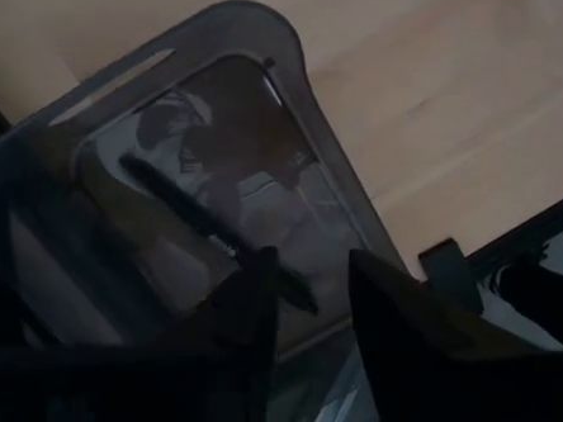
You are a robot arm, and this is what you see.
teleop check: sideways distance from claw to the black pen at pixel (204,230)? Report lengths in centimeters. A rough figure will do. Use signs: + is right.
-5
Does the TCP fall short of the black pen at pixel (204,230) after 30 centimetres along its heading? True or false?
false
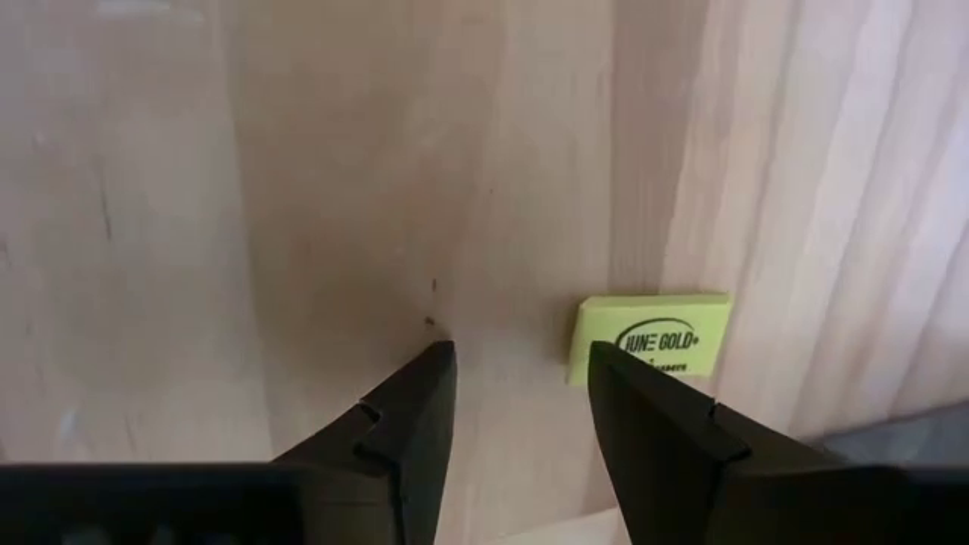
teleop check: sideways distance from claw to the yellow eraser at pixel (651,336)? Report lengths in centimeters. A rough figure will do. Count right as positive.
3
